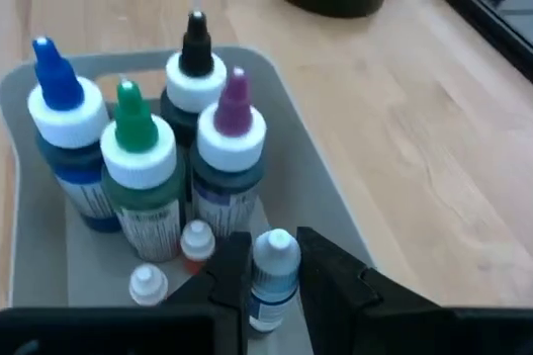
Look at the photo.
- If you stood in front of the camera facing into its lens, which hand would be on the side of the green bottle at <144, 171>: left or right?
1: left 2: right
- 2
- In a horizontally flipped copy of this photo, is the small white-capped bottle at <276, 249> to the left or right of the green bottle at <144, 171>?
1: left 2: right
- 1
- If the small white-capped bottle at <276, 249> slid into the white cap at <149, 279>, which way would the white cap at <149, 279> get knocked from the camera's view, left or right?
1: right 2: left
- 2
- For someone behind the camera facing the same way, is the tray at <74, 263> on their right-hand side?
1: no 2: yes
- 1
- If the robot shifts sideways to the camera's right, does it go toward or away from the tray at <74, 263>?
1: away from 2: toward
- 1
